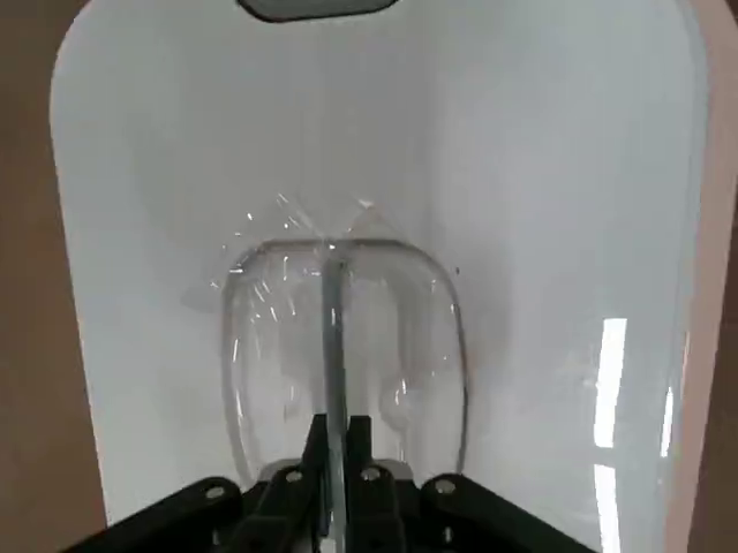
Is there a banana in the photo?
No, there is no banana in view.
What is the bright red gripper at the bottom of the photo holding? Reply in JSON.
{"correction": "The gripper is black, not bright red.", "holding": "a thin greyish bar or edge of a clear object"}
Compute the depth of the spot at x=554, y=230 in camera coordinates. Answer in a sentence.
Along the camera's viewing axis, the spot at x=554, y=230 is 15.4 cm out.
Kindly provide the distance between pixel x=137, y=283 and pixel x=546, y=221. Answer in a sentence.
In the real scene, pixel x=137, y=283 and pixel x=546, y=221 are separated by 15.9 cm, point to point.
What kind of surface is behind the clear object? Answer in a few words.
A glossy white board-like surface
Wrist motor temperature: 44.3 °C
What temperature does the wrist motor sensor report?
The wrist motor sensor reports 44.3 °C.
